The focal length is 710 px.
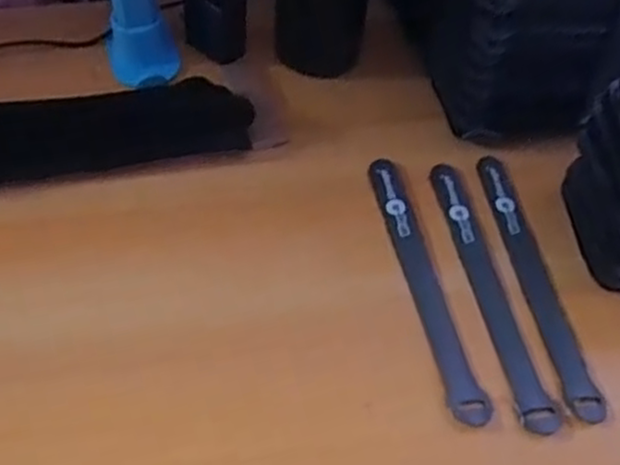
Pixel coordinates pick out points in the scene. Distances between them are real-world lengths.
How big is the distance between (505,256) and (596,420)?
12.1 centimetres

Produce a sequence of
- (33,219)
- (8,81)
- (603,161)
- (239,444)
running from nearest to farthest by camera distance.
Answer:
(239,444), (603,161), (33,219), (8,81)

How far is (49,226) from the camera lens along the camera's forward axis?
1.608ft

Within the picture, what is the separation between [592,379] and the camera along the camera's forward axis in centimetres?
43.1

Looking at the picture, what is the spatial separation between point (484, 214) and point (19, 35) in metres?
0.432

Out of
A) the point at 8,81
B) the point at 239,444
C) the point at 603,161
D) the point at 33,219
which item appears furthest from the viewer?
the point at 8,81

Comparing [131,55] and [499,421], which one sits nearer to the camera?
[499,421]

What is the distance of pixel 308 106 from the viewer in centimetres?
56.9

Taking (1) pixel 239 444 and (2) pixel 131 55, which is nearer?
(1) pixel 239 444

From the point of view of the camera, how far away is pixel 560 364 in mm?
435

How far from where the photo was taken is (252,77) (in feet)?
1.924

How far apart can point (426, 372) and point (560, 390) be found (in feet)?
0.261

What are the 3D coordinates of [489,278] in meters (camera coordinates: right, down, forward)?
(0.117, 0.031, 0.471)

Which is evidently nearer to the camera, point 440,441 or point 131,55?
point 440,441

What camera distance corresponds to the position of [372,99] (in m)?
0.581

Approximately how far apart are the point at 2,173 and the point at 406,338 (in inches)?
12.20

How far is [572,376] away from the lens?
429 mm

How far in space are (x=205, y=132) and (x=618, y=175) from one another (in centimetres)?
27.8

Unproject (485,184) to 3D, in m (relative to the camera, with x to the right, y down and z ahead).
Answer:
(0.126, -0.034, 0.522)

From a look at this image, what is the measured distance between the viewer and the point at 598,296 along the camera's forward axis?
18.20 inches

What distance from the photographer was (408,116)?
570 millimetres

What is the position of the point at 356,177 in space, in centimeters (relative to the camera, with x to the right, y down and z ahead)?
(3.3, -3.9, 52.0)

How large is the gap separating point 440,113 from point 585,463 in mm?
284
